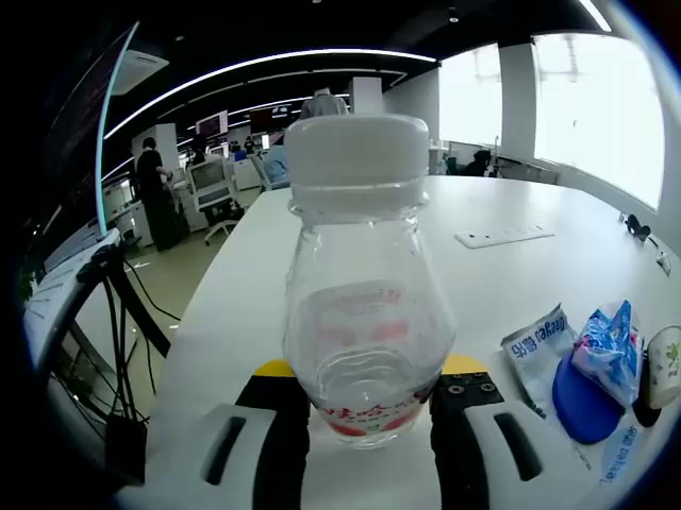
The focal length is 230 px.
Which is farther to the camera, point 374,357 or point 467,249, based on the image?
point 467,249

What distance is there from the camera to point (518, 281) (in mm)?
264

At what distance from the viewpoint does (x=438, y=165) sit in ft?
7.49

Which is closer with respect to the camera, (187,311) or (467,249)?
(187,311)

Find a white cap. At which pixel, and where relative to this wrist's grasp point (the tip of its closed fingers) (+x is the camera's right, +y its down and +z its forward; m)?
(355, 154), offset (0.001, -0.072, -0.083)

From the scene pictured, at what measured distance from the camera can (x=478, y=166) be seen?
2.14m

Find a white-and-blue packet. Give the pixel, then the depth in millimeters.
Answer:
(538, 342), 158 millimeters

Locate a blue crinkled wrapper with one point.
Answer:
[607, 349]

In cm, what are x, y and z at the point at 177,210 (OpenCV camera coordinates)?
(-259.7, -71.5, 230.2)

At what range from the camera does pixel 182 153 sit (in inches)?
122.25

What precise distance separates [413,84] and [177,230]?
547.9 cm

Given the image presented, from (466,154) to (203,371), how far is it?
298.4 centimetres

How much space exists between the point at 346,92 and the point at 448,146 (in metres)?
3.86

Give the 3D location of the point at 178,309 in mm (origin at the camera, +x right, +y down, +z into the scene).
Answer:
(-1460, 380, 1311)

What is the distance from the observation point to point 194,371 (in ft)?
0.53

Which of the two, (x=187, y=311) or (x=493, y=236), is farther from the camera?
(x=493, y=236)

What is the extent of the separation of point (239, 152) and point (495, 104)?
5.25m

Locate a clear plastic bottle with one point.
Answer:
[365, 320]

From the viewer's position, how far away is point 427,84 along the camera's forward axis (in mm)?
3488

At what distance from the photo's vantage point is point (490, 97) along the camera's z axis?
2.23 m

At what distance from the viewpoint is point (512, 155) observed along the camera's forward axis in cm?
221.4

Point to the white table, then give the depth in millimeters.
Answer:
(500, 276), 275 millimeters
